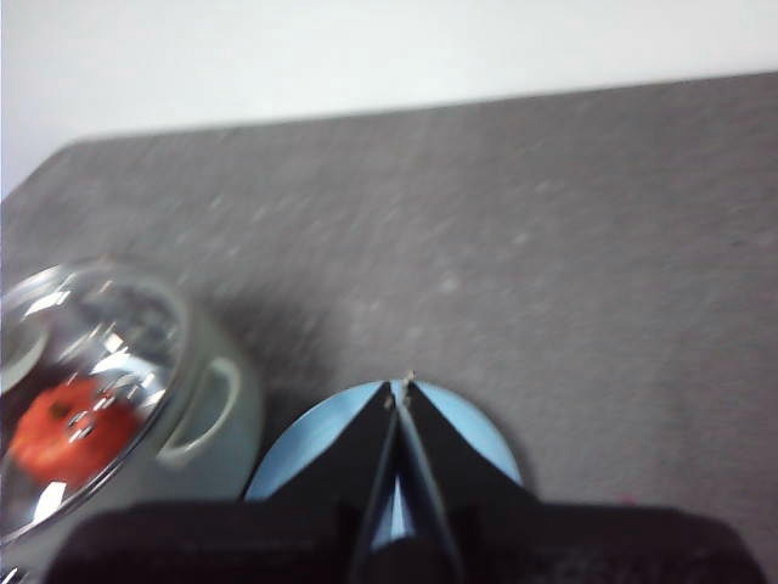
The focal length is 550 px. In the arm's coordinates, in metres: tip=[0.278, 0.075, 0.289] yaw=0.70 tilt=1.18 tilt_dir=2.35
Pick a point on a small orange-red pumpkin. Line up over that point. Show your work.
Small orange-red pumpkin: pixel (72, 428)
Where the gripper would land: below the picture
Offset right in the picture ≈ -0.264 m
Offset up in the picture ≈ 0.129 m
Picture right, in the arm's axes = (cos(yaw), sin(yaw)) = (cos(0.70), sin(0.70)) = (0.765, 0.644)
Picture up, in the arm's axes = (-sin(yaw), cos(yaw)) = (-0.644, 0.765)
Move = offset right * picture right + offset up * picture up = -0.264 * (0.765, 0.644) + 0.129 * (-0.644, 0.765) = (-0.285, -0.071) m
New position = tip + move = (0.278, 0.075) + (-0.285, -0.071) = (-0.007, 0.004) m
Length of the move = sqrt((-0.285)^2 + (-0.071)^2) = 0.294 m
Already lined up (within 0.02 m)? 0.294 >= 0.02, so no
